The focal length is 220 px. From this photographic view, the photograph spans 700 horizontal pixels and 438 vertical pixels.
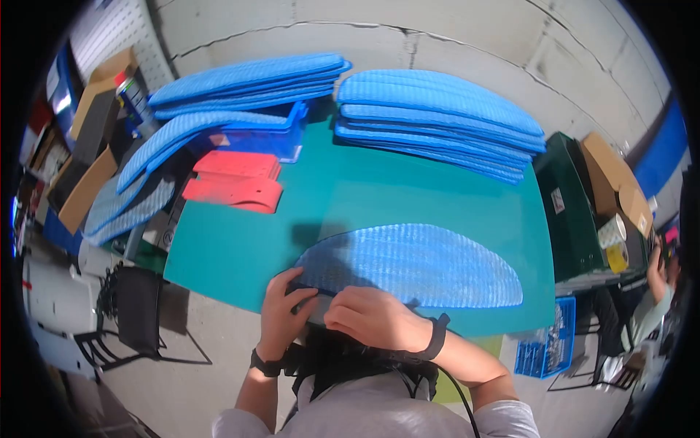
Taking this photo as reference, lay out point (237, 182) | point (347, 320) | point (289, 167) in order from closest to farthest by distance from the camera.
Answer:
1. point (347, 320)
2. point (237, 182)
3. point (289, 167)

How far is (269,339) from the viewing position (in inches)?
11.99

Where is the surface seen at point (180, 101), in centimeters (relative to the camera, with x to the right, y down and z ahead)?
(-44.2, -30.0, 37.2)

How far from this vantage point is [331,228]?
45.7cm

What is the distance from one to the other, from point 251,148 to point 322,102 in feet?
0.790

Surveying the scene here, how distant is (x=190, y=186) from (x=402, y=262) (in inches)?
21.13

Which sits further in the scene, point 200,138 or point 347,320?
point 200,138

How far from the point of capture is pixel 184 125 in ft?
1.092

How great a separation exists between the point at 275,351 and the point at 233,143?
1.505 ft

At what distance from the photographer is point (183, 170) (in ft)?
1.790

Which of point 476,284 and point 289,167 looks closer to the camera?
point 476,284

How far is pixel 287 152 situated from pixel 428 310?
456mm

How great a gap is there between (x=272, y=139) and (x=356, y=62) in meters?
0.305

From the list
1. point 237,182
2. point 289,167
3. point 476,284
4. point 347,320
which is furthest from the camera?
point 289,167

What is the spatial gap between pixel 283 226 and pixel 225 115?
273 mm

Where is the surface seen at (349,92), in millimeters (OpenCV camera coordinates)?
(-13, -257, 397)

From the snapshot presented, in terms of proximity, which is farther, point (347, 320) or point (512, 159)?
point (512, 159)

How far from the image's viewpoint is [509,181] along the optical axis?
0.520m

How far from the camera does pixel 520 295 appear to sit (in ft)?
1.269

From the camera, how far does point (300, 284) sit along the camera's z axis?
0.381 m

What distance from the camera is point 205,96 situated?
37.6 cm

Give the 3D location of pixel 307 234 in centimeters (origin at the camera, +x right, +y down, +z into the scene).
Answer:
(-9.8, 2.7, 44.6)

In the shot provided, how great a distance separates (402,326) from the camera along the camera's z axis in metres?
0.246
